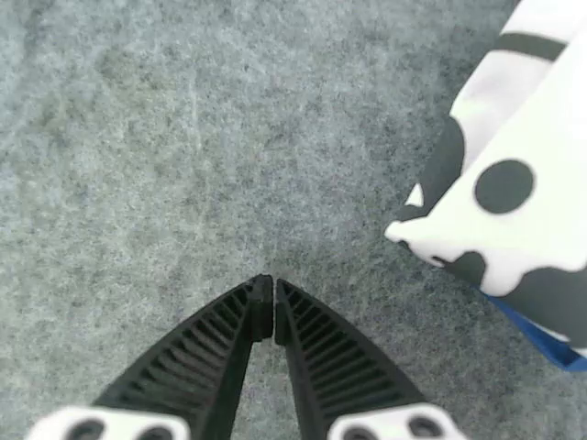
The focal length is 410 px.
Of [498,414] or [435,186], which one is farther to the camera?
[498,414]

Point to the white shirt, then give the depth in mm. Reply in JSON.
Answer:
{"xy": [514, 183], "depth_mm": 80}

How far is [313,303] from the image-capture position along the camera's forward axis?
114 millimetres

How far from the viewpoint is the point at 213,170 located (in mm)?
140

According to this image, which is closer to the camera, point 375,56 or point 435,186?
point 435,186

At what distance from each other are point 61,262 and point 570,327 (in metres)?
0.14

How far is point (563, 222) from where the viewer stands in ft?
0.25

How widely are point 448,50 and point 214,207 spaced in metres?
0.10

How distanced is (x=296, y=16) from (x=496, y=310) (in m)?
0.12

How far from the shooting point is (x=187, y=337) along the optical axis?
100 mm

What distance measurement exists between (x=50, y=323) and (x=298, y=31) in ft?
0.42

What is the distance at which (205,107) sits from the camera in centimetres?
14.2

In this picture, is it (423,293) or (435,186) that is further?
(423,293)

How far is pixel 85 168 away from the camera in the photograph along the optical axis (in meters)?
0.14

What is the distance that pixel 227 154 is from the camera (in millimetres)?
140

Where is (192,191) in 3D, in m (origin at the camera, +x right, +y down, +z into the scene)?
(-0.037, -0.010, 0.139)

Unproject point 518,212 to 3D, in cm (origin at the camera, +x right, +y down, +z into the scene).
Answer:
(4.1, -0.2, 7.9)

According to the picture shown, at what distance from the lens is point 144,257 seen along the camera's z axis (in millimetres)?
137
